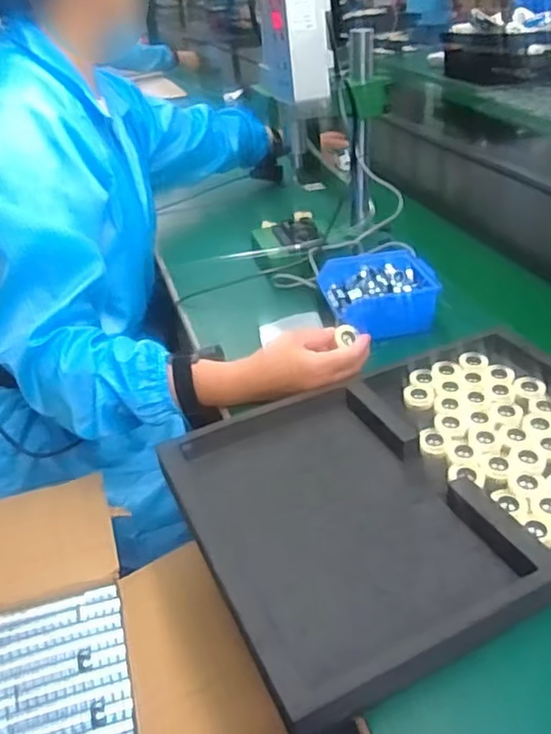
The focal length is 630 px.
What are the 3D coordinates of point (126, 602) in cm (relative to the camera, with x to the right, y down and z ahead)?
(-14.3, 22.8, 61.1)

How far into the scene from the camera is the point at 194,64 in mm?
2282

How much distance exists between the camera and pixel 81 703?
1.777 ft

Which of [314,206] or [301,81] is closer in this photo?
[301,81]

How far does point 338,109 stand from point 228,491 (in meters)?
0.52

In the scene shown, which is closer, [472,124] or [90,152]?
[90,152]

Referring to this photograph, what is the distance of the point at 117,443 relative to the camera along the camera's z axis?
0.84m

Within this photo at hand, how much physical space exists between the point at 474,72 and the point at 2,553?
1752mm

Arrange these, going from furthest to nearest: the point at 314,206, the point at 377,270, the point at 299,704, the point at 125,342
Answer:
1. the point at 314,206
2. the point at 377,270
3. the point at 125,342
4. the point at 299,704

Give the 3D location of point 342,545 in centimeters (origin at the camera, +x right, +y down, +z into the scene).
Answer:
(5.4, 14.3, 49.9)

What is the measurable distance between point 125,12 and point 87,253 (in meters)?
1.84

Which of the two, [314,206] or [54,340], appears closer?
[54,340]

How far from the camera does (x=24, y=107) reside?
2.138 feet

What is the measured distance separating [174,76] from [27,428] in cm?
177.8

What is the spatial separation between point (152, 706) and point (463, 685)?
25.4 centimetres

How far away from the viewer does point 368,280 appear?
2.509ft

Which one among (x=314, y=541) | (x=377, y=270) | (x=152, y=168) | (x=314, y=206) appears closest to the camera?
(x=314, y=541)

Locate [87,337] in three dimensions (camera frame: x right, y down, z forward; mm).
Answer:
(-195, -30, 661)

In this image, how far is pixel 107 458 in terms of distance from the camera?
0.83 meters

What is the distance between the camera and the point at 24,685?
55.8 cm

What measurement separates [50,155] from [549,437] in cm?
56.7

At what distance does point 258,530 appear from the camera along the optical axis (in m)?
0.50

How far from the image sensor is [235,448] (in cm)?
58.4
